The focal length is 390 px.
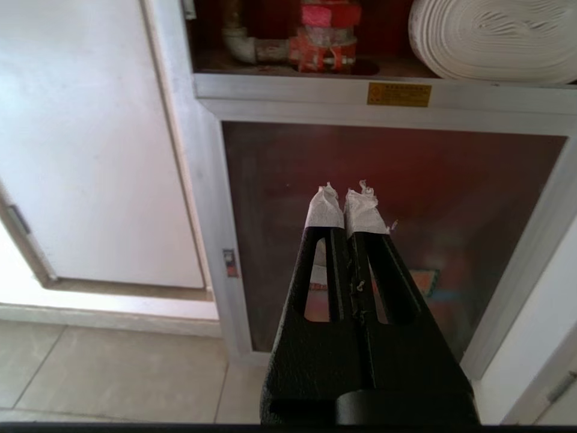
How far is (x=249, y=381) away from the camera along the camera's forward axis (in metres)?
1.25

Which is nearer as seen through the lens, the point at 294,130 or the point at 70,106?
the point at 294,130

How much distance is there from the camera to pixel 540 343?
78.3 centimetres

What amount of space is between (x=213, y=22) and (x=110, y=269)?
924 millimetres

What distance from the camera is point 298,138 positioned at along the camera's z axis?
25.70 inches

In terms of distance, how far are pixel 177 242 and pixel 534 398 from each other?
0.98 meters

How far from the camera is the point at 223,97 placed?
2.036 feet

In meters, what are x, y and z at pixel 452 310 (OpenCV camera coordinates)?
(0.382, 0.218, 0.888)

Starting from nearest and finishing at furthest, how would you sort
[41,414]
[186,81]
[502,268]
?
1. [186,81]
2. [502,268]
3. [41,414]

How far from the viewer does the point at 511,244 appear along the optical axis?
73.8cm

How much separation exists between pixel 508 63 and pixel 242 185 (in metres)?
0.47

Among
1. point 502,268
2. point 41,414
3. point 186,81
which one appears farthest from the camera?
point 41,414

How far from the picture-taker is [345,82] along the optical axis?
580 millimetres

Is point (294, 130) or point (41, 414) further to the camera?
point (41, 414)

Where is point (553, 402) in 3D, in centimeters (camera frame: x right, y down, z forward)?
(55.3, 38.6, 77.6)

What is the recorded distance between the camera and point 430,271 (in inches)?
32.14

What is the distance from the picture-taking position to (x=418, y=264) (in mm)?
809

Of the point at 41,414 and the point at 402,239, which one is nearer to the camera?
the point at 402,239

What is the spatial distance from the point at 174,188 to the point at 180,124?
0.40 metres

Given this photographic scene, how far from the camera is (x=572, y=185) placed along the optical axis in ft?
2.08

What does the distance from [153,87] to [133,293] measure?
2.341 ft

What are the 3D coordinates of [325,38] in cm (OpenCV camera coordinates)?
(5.7, -26.9, 59.0)

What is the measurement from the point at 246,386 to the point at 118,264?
557 mm
